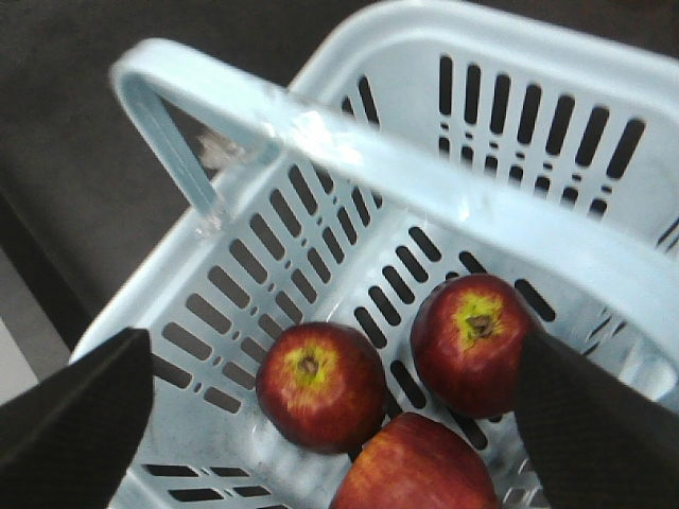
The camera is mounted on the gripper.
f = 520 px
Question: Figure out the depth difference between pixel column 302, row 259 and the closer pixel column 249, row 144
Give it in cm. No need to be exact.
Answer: 8 centimeters

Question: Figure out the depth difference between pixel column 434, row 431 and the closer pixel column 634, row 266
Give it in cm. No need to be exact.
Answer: 13 centimeters

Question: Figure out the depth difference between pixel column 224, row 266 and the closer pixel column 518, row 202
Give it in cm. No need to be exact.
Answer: 13 centimeters

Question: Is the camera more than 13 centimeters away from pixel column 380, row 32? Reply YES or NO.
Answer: YES

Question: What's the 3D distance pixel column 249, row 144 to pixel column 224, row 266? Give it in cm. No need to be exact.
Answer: 6 centimeters

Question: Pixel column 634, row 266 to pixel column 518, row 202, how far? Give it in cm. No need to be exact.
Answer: 3 centimeters

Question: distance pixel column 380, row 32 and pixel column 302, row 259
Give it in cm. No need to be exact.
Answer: 13 centimeters

